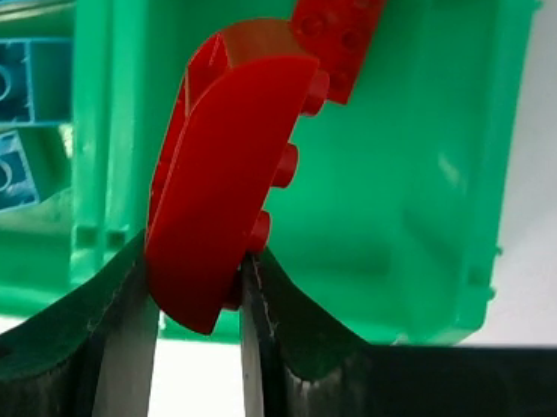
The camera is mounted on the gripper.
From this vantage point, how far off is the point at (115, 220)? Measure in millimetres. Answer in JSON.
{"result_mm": 181}
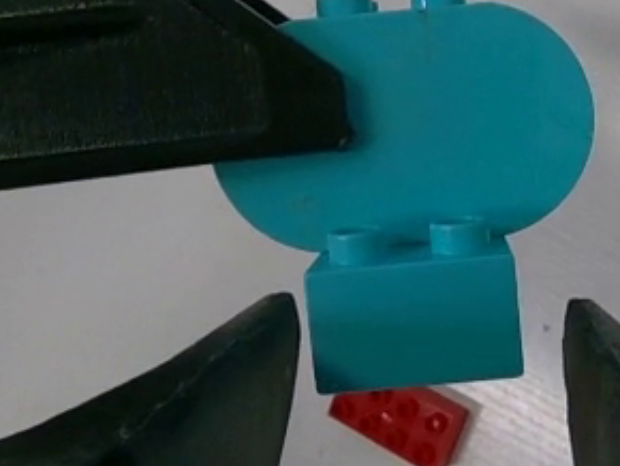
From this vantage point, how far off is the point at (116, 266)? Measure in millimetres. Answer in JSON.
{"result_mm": 535}
